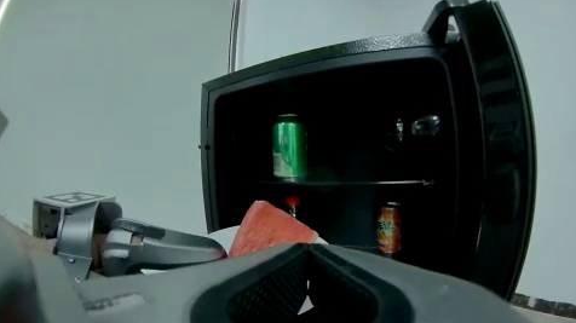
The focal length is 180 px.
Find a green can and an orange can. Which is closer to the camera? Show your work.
Green can: at (289, 138), depth ≈ 30.4 cm
Orange can: at (389, 218), depth ≈ 37.7 cm
Comparison: 30.4 < 37.7
Closer to the camera: green can
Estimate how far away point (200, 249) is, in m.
0.127
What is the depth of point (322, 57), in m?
0.202
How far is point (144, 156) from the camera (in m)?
0.614
